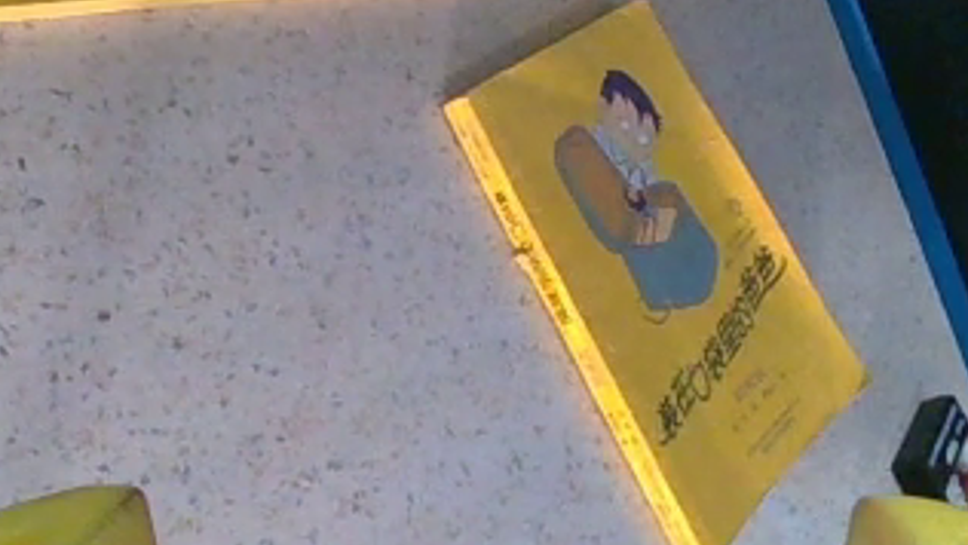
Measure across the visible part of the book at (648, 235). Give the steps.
True size ≈ 20.7 cm
Edges: (549, 50), (777, 476)
Size in the image = sqrt((777 - 549)^2 + (476 - 50)^2) = 483 px
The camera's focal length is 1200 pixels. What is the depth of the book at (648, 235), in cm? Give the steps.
Depth = focal length * true size / size in the image = 1200 * 20.7 / 483 = 51.4 cm
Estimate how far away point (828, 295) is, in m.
0.631
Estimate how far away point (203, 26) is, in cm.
39.4
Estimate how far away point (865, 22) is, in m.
0.803
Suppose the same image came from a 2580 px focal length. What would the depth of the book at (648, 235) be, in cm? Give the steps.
Depth = focal length * true size / size in the image = 2580 * 20.7 / 483 = 110.6 cm
